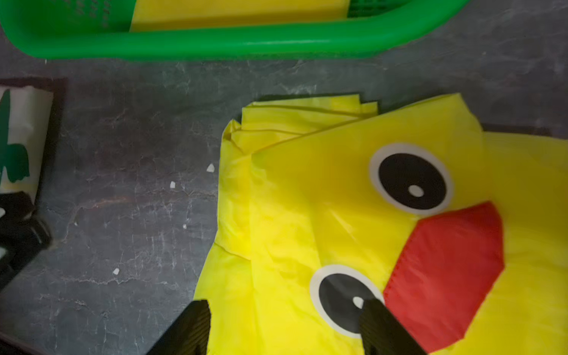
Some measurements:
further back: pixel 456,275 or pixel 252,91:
pixel 252,91
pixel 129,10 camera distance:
0.300 m
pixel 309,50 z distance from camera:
0.146 m
